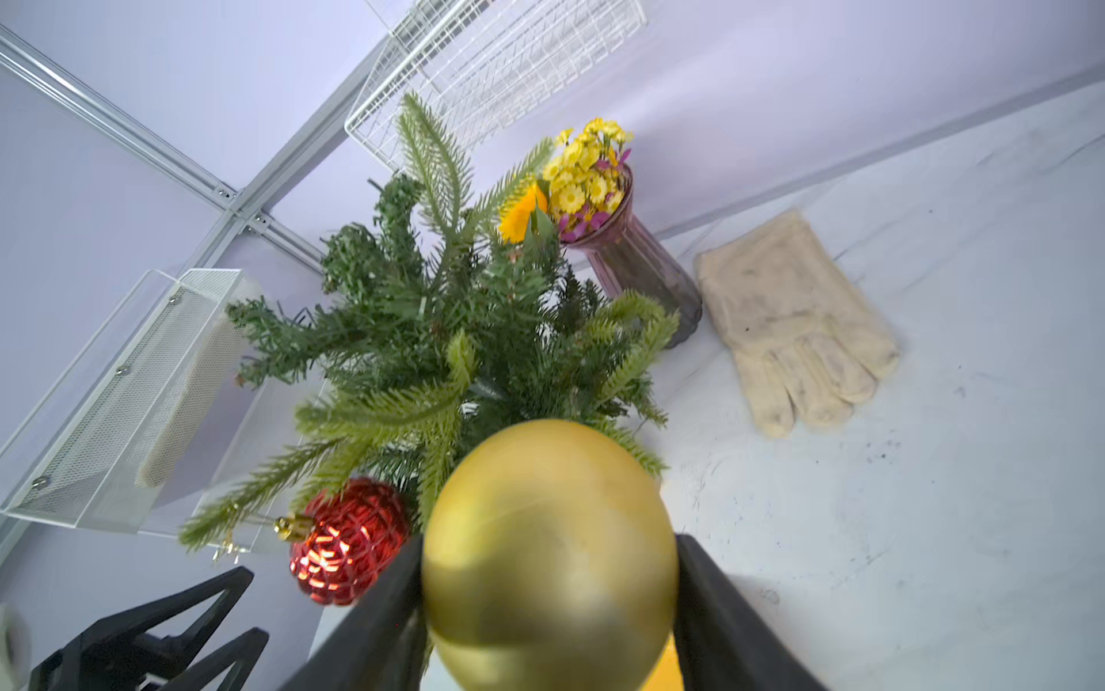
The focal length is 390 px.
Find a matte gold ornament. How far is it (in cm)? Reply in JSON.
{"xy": [549, 555], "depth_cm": 7.4}
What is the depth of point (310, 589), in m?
0.175
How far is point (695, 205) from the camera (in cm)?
58.0
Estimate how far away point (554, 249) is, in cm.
31.8
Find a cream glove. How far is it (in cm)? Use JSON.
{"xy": [788, 324], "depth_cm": 41.7}
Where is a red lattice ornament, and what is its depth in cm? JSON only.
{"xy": [350, 542], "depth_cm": 17.4}
